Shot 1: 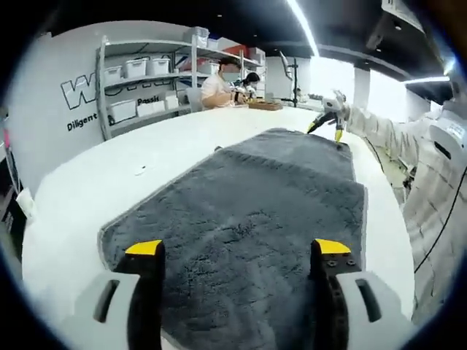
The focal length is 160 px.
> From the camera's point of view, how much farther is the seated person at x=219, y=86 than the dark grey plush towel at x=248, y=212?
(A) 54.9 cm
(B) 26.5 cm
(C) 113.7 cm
C
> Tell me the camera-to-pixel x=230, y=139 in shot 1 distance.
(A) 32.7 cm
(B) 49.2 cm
B
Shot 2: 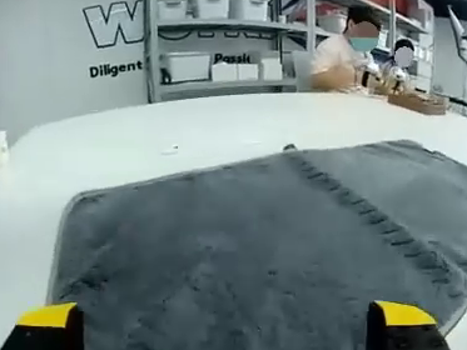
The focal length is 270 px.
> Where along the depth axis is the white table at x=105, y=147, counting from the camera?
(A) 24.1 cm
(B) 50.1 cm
B
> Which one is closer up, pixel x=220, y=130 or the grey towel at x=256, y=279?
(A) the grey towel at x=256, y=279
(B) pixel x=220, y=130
A
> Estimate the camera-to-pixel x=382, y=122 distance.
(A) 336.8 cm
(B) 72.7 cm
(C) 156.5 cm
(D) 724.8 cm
B
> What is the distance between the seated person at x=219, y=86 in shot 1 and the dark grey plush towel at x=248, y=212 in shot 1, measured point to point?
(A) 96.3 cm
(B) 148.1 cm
B
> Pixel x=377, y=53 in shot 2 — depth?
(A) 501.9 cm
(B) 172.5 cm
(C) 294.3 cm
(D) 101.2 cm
C
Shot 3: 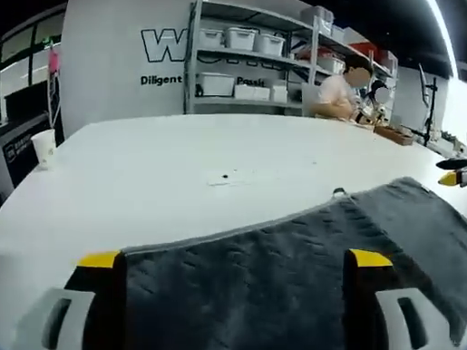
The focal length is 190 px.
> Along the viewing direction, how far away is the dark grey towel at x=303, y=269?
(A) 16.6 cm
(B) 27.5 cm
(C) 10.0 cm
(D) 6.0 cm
A
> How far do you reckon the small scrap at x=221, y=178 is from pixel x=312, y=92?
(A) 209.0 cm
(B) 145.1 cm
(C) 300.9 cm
B
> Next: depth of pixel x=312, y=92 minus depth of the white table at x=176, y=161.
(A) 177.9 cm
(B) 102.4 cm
B
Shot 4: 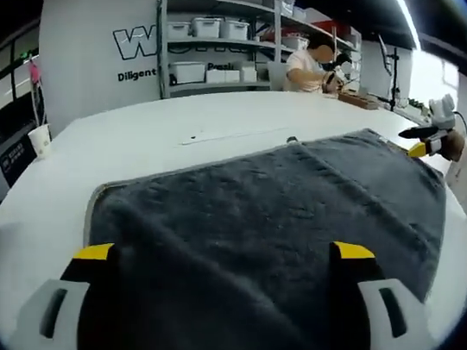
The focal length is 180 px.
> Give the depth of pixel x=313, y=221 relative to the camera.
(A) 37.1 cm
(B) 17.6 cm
B
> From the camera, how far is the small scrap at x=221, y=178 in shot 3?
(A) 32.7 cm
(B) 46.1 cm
A
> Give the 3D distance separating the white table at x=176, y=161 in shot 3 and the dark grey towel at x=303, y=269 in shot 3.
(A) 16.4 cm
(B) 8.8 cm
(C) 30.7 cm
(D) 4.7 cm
C
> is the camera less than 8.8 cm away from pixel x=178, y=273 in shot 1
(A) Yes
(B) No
B
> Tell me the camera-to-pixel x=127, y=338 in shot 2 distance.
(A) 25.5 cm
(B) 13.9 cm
B
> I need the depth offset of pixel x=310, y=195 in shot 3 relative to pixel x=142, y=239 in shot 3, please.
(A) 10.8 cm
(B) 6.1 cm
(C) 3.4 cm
A
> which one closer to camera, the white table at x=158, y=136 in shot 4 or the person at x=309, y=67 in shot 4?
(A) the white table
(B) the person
A
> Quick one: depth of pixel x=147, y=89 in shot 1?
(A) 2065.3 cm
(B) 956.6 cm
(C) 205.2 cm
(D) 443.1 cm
C
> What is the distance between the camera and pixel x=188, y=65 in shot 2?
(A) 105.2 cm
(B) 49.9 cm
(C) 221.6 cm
C
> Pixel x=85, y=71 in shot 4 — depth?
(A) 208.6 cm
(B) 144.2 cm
B
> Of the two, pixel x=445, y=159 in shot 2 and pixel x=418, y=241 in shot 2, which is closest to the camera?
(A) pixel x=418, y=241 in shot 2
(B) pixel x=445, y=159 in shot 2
A
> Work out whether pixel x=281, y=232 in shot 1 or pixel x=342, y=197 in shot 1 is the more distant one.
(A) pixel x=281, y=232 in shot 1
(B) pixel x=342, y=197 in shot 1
B
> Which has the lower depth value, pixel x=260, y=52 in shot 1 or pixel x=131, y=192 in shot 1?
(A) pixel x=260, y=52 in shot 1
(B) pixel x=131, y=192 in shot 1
B
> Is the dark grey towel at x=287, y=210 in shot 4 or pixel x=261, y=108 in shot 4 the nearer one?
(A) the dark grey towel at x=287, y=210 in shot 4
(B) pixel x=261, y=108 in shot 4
A
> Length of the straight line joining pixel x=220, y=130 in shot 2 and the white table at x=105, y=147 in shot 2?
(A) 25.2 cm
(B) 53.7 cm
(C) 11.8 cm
A
